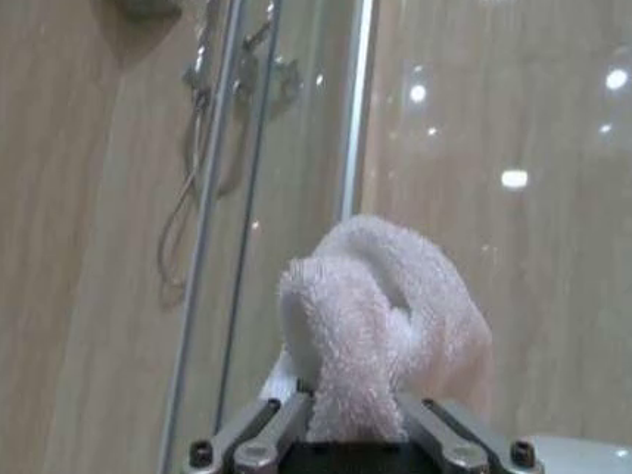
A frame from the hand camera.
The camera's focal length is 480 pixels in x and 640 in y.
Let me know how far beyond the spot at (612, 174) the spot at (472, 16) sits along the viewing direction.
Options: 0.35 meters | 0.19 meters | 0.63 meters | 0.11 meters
0.19 meters
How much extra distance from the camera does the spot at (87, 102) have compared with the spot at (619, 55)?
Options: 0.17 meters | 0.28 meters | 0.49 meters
0.49 meters
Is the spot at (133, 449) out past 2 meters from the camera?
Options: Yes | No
No
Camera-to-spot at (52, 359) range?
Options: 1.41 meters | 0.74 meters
1.41 meters
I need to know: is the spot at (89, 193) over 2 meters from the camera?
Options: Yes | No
No
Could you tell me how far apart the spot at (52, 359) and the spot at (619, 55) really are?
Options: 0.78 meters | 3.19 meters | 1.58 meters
1.58 meters
